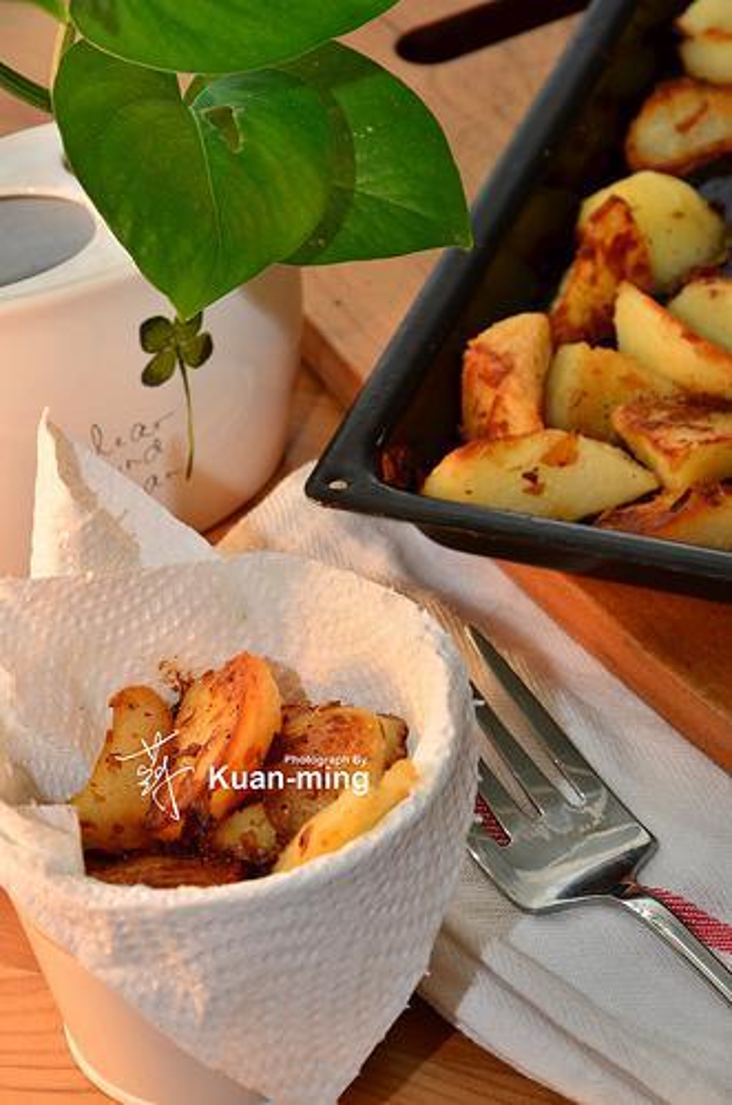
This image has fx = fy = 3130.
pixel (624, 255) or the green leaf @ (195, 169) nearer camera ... green leaf @ (195, 169)
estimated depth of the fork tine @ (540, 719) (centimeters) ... 76.9
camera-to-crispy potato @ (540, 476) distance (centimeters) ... 79.5
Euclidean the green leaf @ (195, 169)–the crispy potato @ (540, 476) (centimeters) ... 12.9
